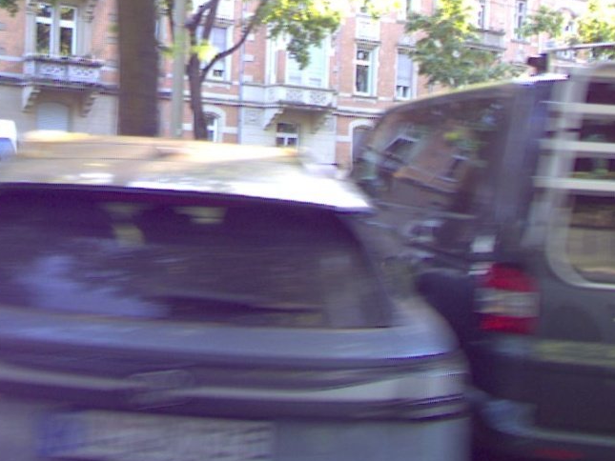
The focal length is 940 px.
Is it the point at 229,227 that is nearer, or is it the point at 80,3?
the point at 229,227

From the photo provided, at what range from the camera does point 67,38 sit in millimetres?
36374

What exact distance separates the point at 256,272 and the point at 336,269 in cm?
22

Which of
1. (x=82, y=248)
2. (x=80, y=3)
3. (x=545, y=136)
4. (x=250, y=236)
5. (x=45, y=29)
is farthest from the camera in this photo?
(x=45, y=29)

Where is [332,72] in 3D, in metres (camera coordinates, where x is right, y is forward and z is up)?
(1.06, 46.41, 7.34)

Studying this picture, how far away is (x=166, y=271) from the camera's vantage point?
2.45 meters

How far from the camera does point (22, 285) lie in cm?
243

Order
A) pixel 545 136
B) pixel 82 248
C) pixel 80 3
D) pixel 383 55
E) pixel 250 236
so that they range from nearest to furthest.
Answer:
pixel 82 248
pixel 250 236
pixel 545 136
pixel 80 3
pixel 383 55

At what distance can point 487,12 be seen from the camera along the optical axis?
53.9 m

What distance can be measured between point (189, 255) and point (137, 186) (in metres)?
0.30

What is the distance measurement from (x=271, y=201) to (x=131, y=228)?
1.38 ft

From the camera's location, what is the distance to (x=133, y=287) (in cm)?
227

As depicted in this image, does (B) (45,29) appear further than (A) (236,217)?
Yes

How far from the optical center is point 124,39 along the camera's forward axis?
8464 millimetres

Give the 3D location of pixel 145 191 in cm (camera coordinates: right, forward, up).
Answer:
(-45, 257, 10)

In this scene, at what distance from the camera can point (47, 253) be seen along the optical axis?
2.36m

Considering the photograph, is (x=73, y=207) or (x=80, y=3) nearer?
(x=73, y=207)

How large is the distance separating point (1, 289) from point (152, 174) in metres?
0.51

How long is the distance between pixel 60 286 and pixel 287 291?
577mm

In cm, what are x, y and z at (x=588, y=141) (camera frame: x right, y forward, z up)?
(111, 413, 35)

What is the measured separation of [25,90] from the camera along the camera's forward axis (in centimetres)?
3463

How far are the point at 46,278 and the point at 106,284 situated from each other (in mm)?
170

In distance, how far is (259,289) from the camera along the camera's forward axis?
2.37 metres
